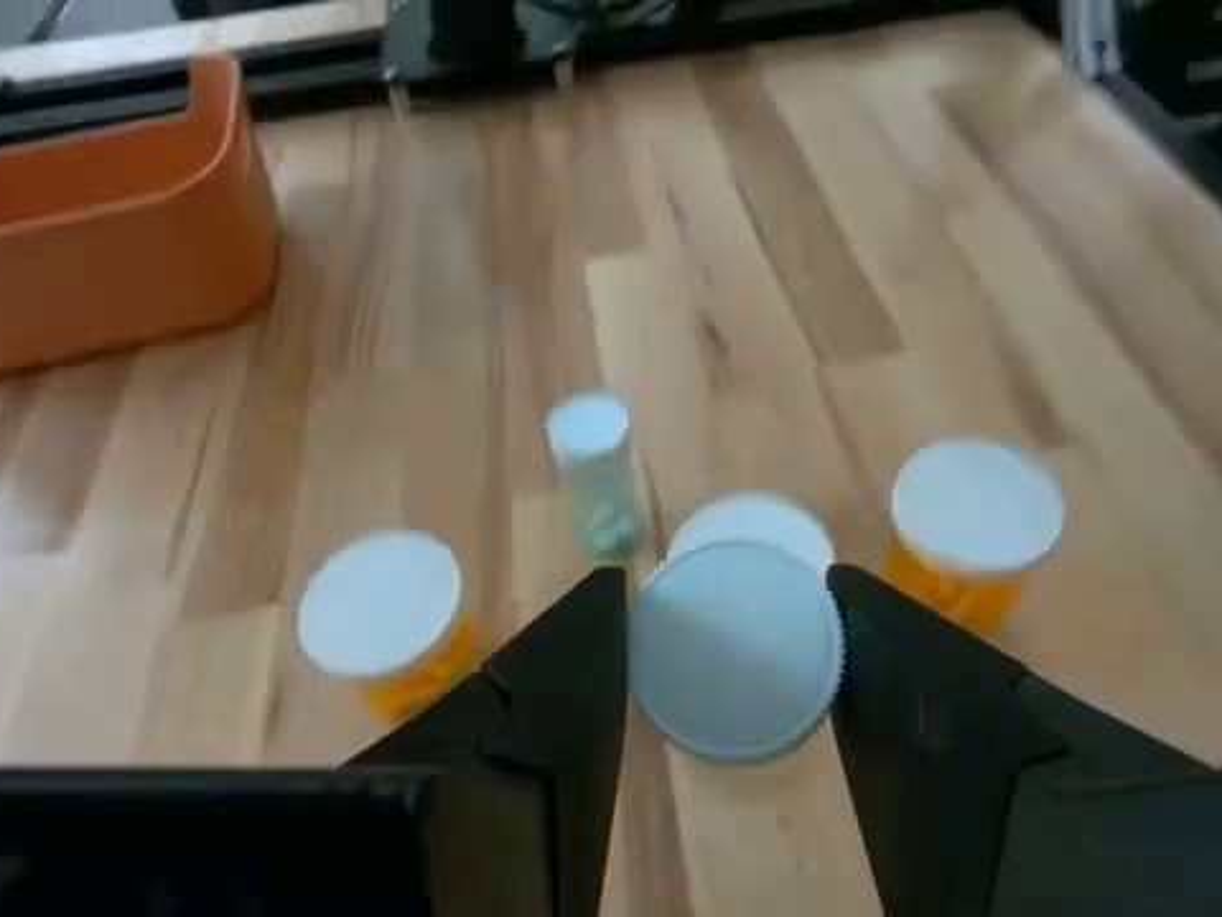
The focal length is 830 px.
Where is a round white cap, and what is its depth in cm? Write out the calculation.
Position in the image: (737, 620)
Opposite edges: (735, 543), (735, 760)
Span in the image = 760 - 543 = 217 px
Real span ≈ 2.4 cm
Depth = focal length × real span / span in the image = 830 × 2.4 / 217 = 9.2 cm
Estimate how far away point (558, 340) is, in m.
0.38
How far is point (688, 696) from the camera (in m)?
0.09
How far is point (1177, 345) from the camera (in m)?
0.35
